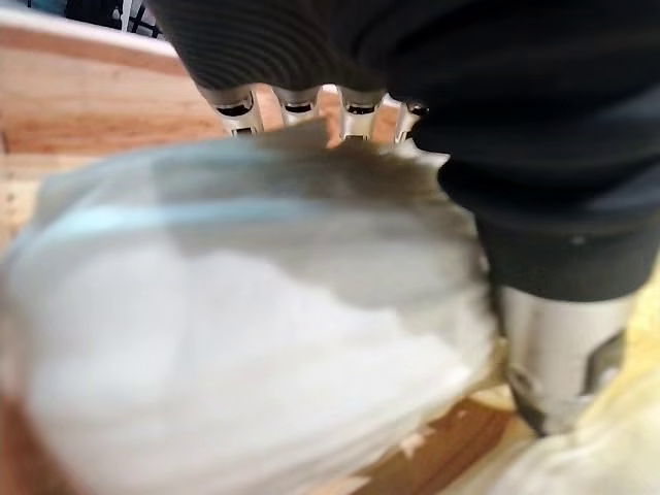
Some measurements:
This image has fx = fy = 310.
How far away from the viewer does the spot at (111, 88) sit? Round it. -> Approximately 11cm.
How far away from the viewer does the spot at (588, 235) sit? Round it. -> Approximately 6cm.
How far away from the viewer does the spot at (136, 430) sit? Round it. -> Approximately 8cm.
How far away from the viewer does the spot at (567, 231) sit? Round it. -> Approximately 6cm.
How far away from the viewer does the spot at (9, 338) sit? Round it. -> Approximately 9cm.
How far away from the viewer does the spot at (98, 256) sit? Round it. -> Approximately 9cm.
